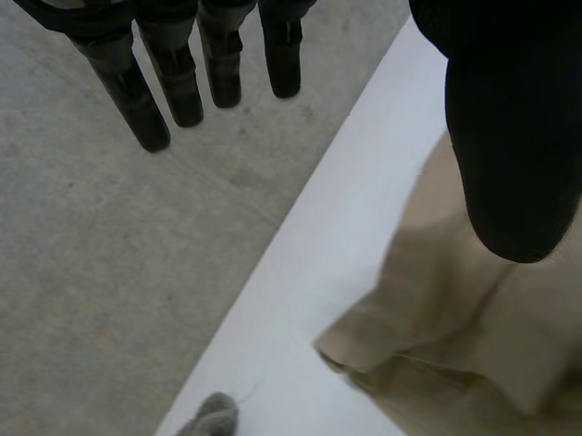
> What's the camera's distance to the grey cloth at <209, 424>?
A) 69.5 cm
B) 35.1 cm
B)
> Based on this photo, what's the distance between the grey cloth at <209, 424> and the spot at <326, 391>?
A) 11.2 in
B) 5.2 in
B)
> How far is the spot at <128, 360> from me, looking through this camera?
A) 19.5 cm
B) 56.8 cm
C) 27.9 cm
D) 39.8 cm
B)
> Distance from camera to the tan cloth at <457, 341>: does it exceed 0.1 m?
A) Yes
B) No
A)
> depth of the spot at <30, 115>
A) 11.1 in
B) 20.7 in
B)
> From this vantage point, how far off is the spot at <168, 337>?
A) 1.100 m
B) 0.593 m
B)
